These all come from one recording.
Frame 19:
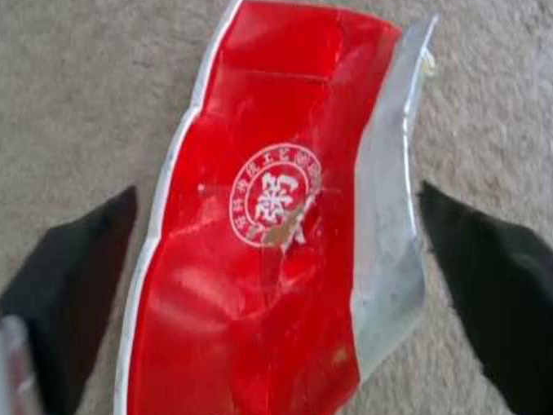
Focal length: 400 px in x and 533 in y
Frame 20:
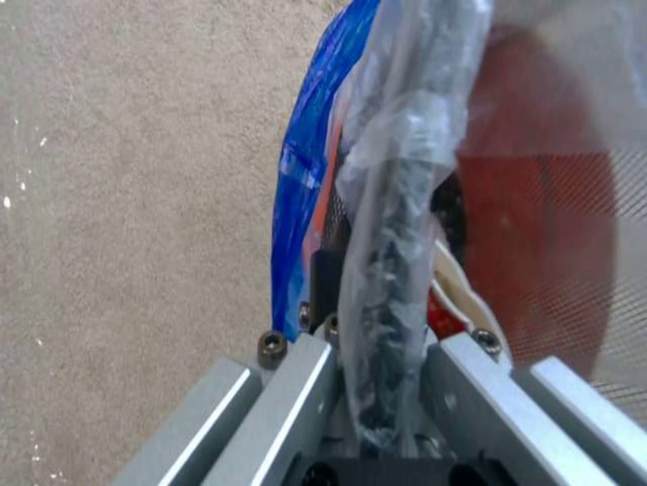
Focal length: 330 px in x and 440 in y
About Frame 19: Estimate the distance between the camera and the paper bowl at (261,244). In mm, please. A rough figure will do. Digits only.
145

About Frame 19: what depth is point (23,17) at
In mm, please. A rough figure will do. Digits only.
199

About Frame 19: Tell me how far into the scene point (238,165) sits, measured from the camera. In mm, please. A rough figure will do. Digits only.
164

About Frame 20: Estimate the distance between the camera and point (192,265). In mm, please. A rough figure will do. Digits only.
412

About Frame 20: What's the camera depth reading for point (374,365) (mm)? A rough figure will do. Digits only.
88

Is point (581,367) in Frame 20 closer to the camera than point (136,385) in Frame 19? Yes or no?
No.

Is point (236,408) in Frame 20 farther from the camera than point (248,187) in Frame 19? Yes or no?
No.

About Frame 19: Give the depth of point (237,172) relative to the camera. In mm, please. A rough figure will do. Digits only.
163

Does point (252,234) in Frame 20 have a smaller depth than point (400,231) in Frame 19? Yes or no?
No.

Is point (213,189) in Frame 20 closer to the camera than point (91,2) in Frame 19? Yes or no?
No.

